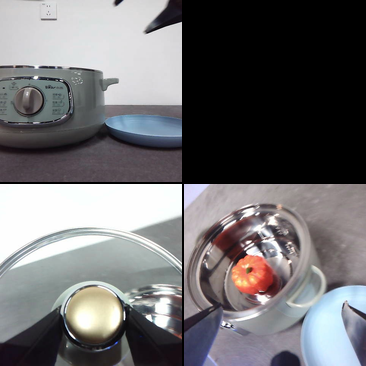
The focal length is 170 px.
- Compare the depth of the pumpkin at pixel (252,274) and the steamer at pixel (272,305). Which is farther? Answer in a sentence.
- The pumpkin lies farther out.
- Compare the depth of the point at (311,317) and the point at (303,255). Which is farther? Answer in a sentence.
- The point at (311,317) lies farther out.
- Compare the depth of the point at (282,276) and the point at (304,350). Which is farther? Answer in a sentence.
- The point at (282,276) lies farther out.
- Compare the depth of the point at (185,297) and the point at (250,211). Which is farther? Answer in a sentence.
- The point at (185,297) lies farther out.
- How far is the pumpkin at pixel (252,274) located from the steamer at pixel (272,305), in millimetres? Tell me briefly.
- About 98 mm, straight-line.
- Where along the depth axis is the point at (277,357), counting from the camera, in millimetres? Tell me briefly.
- Approximately 340 mm.
